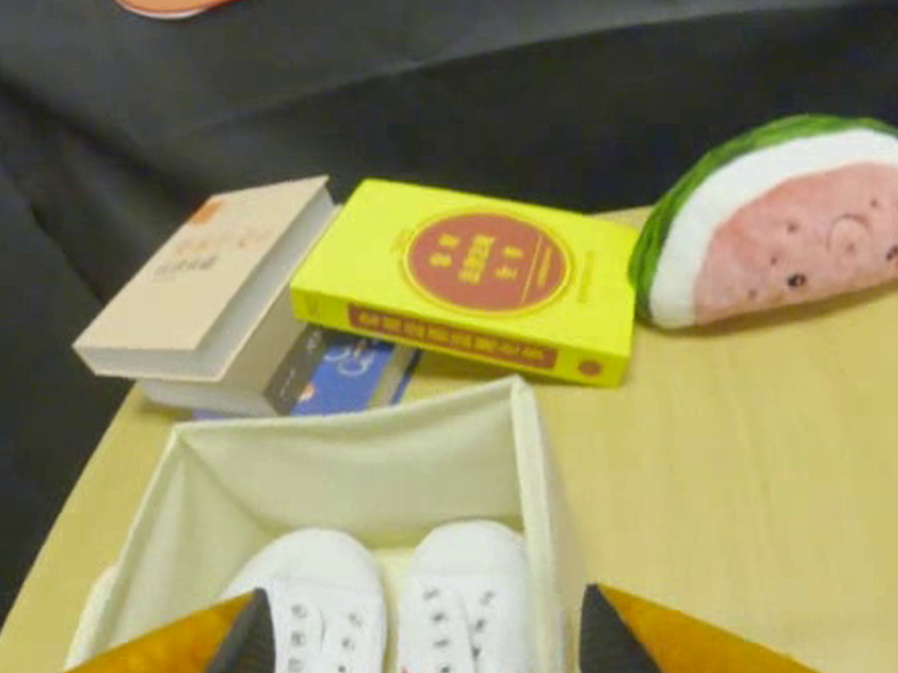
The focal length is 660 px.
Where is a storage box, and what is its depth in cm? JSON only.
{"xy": [388, 471], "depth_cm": 33.3}
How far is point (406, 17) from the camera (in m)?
0.664
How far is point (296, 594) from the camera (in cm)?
33.2
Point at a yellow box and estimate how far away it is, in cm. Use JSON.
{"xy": [461, 274], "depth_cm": 51.9}
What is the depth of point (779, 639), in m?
0.281
